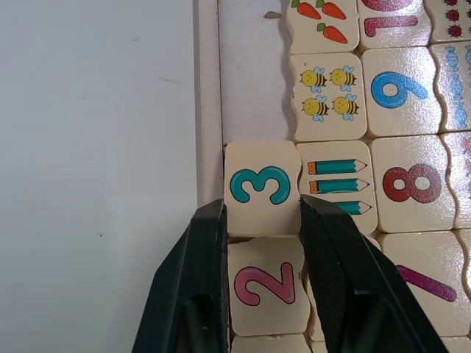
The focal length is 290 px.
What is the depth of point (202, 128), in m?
0.116
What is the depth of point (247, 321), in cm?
10.4
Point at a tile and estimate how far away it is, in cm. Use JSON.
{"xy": [414, 198], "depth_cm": 10.6}
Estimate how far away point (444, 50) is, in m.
0.113
